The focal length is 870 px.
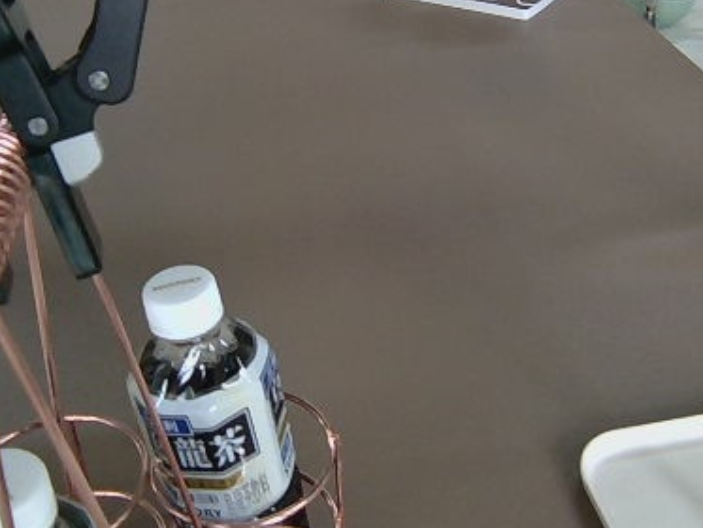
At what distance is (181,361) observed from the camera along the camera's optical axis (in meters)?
0.335

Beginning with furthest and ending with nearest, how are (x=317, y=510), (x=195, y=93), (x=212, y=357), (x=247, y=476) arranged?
(x=195, y=93) → (x=317, y=510) → (x=247, y=476) → (x=212, y=357)

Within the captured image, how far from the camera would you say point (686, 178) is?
0.820m

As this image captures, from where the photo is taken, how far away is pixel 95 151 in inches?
8.60

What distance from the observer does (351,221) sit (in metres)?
0.794

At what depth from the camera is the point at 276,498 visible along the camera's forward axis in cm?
37.3

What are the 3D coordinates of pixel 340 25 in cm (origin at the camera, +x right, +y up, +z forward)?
(-1.6, 33.8, 122.2)

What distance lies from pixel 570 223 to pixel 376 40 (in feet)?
1.653

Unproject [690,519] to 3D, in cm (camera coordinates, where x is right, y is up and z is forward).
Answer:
(19.6, -14.7, 50.2)

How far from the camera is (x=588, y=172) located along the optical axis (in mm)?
842

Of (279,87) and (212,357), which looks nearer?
(212,357)

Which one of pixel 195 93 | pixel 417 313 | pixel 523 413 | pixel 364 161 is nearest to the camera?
pixel 523 413

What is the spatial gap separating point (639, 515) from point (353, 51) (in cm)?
77.9

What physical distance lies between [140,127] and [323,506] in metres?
0.586

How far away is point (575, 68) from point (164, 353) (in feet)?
2.738

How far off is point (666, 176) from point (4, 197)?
0.727m

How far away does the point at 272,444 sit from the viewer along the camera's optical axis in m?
0.361

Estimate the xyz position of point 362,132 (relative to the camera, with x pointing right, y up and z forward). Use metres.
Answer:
(0.012, 0.142, 0.941)

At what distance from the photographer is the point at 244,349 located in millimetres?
345

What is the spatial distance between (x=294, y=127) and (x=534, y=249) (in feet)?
1.117

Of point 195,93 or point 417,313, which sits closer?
point 417,313

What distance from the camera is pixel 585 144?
890 millimetres
